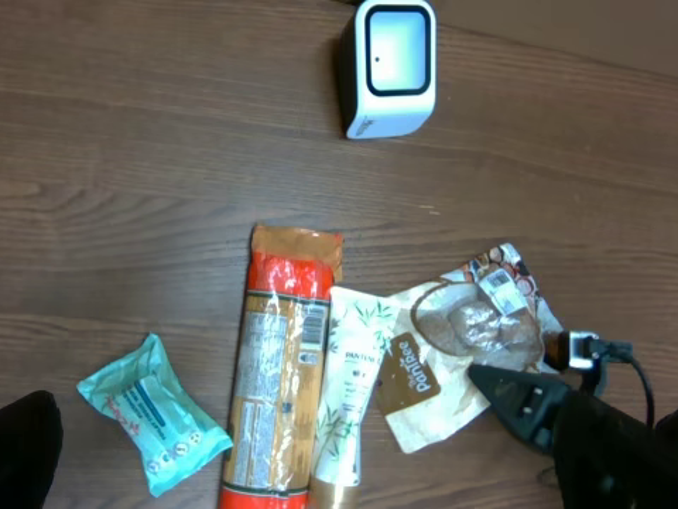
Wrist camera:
remaining stroke from the jaw tips to the green packet = 9.3 inches.
